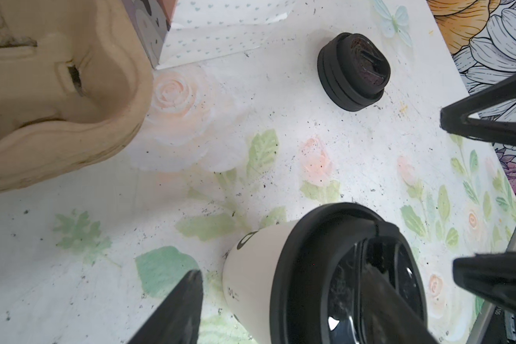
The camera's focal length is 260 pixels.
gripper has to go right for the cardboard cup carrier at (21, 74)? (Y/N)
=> N
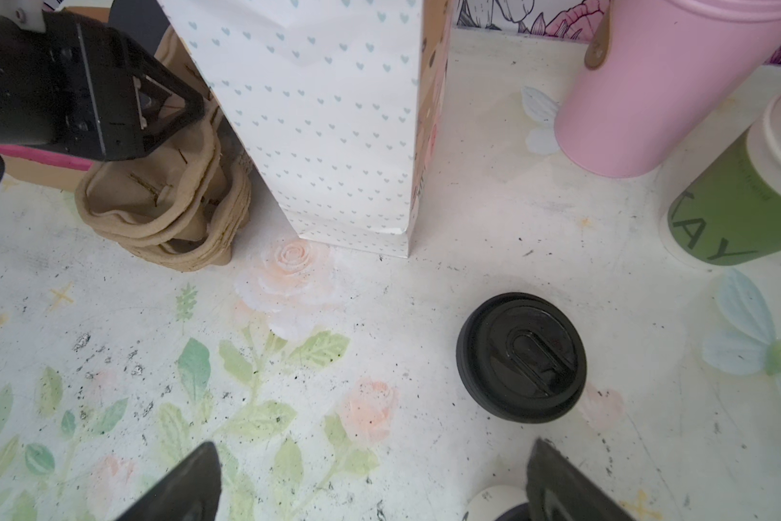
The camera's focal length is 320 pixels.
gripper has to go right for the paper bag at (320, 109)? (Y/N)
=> N
